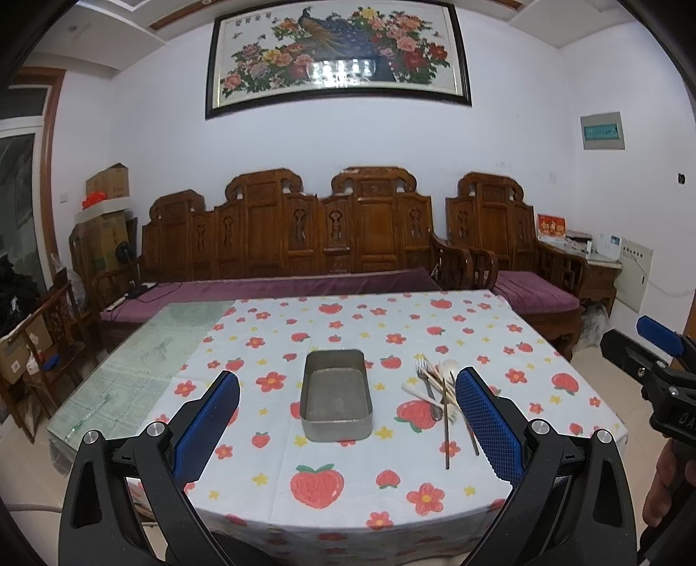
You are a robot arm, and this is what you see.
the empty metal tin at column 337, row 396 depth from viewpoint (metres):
0.5
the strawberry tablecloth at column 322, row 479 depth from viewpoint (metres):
0.3
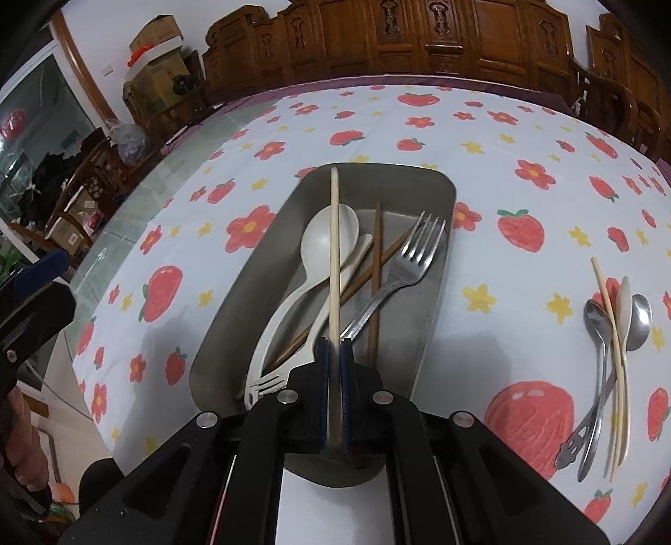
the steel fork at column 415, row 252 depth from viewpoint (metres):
0.2
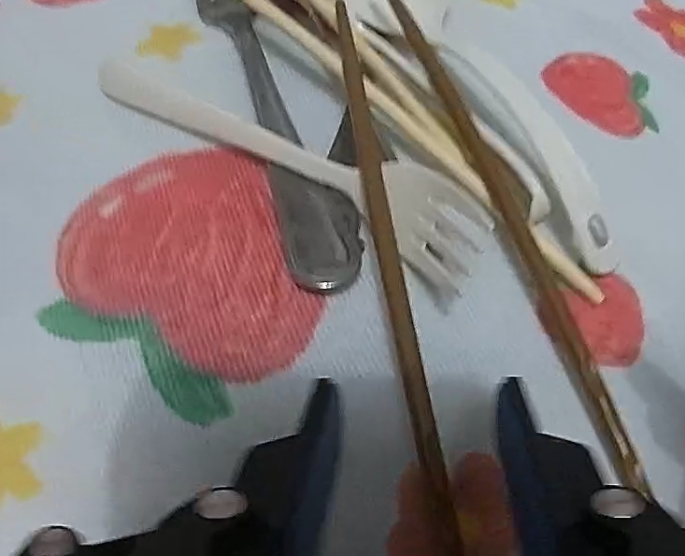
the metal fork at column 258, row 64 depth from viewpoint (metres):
0.2
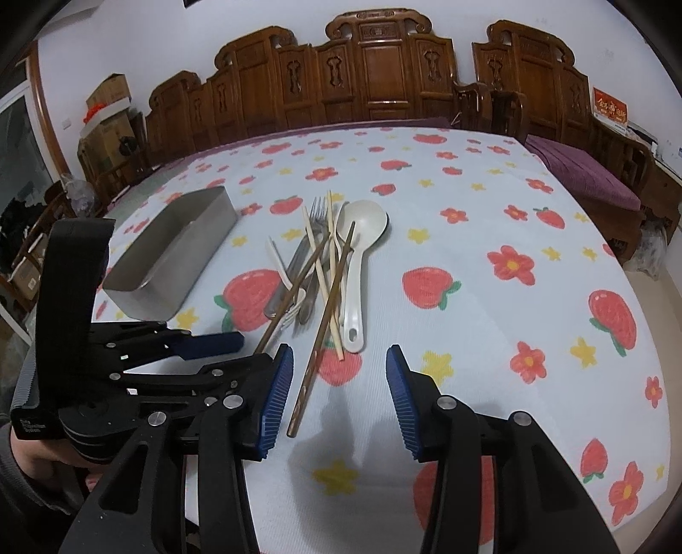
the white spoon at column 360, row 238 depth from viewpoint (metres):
0.3
